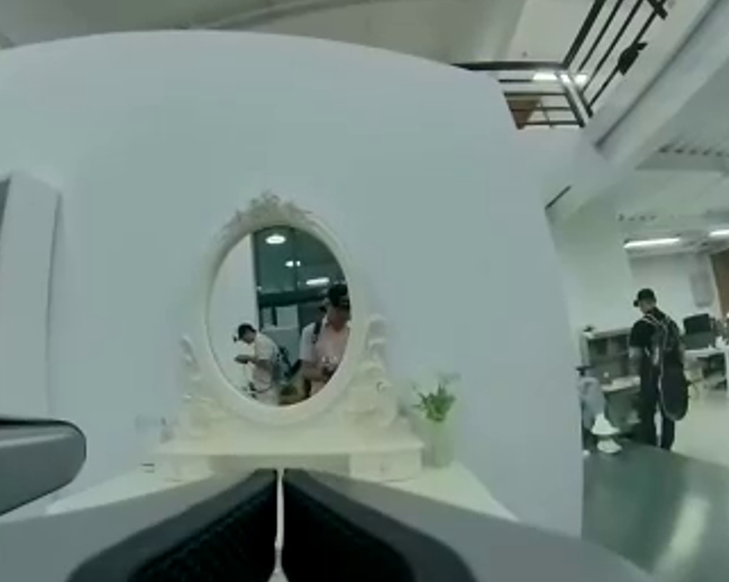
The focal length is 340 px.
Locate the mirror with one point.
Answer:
(287,305)

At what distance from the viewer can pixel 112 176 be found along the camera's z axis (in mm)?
1110

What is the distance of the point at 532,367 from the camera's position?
3.321 ft

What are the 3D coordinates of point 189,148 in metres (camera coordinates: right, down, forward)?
(-0.643, -0.554, 1.130)

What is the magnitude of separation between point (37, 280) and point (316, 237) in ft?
3.712

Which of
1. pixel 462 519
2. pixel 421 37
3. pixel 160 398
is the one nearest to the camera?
pixel 462 519

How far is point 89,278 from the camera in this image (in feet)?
3.375

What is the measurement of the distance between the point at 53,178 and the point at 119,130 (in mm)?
399

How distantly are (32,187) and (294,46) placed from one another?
125.5 centimetres

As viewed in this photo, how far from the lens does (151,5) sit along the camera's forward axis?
3.192 meters

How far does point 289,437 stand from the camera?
0.910 m

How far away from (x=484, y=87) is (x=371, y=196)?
26.41 inches

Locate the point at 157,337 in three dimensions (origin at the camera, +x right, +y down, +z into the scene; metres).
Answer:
(-0.680, 0.158, 0.992)

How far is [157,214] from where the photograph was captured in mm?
1079

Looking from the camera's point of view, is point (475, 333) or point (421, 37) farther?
point (421, 37)

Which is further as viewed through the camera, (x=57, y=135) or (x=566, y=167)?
(x=566, y=167)

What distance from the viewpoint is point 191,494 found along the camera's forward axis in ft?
0.255

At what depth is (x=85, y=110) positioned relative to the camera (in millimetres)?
1177
